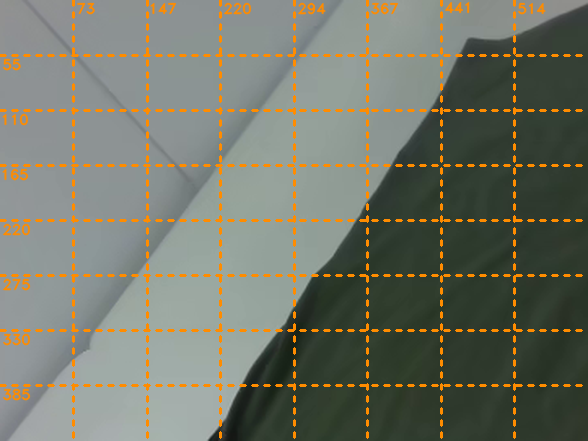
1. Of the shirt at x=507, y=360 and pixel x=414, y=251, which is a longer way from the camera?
pixel x=414, y=251
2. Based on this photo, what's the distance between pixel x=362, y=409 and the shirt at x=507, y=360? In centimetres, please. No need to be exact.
9
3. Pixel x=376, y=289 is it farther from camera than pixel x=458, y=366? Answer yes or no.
yes
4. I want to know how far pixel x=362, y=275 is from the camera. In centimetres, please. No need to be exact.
64
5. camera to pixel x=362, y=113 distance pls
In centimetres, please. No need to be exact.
88
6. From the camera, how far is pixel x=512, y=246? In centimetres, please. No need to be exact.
55
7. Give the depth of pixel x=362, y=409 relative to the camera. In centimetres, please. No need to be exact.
52
